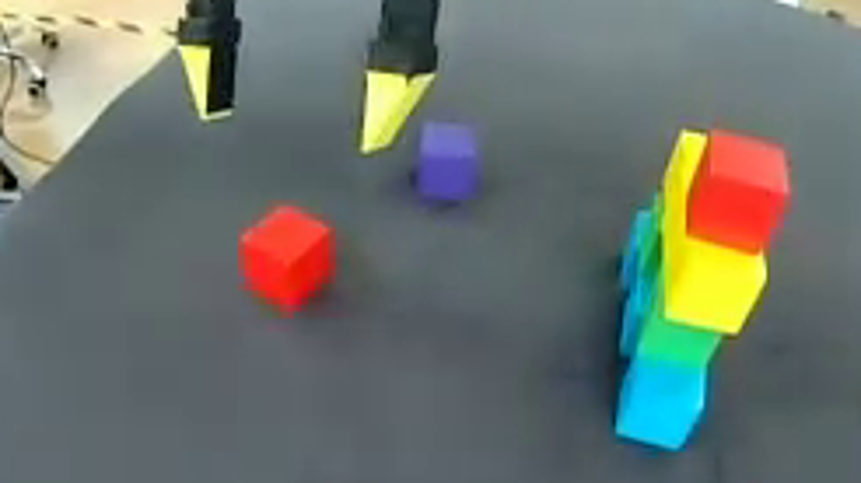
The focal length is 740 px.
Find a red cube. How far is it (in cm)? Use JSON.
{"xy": [288, 250], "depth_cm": 31.0}
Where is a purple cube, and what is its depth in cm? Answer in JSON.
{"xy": [446, 145], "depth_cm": 38.5}
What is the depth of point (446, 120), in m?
0.457
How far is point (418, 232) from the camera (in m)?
0.378
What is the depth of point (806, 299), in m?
0.392
